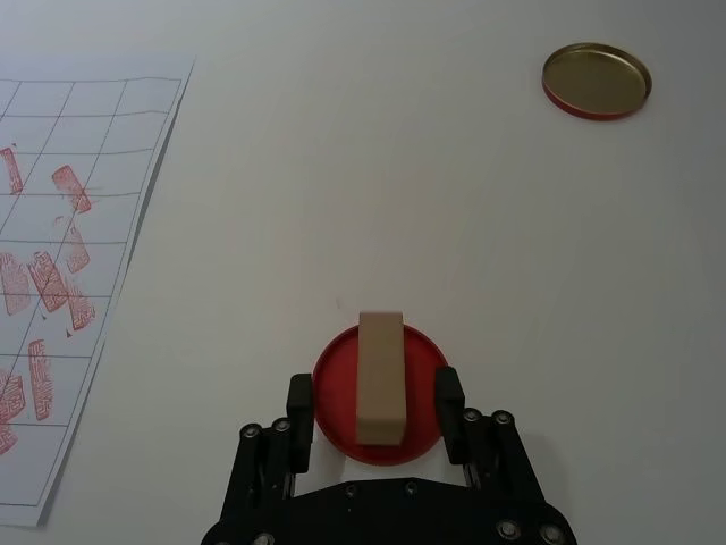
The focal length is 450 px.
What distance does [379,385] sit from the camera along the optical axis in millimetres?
163

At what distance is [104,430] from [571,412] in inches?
8.16

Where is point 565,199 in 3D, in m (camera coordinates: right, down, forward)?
(0.111, -0.039, 0.237)

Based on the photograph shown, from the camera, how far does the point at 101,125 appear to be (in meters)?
0.278

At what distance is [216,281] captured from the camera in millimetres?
231

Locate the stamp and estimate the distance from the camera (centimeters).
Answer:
(380, 378), 16.4 centimeters

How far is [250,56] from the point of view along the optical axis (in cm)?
29.5

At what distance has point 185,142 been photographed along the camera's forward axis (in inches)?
10.64

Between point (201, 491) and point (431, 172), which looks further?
point (431, 172)

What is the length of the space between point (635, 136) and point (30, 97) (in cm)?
37.7

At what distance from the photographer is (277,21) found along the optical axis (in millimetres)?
307

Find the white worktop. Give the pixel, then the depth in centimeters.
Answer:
[340,192], 24.8 centimeters

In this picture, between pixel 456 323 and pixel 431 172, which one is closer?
pixel 456 323

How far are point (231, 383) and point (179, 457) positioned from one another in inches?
1.48

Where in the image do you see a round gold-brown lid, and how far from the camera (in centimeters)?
(597, 81), 26.6 centimeters

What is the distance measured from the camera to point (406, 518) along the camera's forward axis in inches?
4.01

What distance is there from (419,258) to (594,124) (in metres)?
0.136

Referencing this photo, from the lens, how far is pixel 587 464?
0.595 ft

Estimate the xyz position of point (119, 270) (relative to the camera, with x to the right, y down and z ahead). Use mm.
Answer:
(-127, -1, 237)

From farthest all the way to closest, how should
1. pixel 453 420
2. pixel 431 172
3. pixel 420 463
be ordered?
pixel 431 172 → pixel 420 463 → pixel 453 420
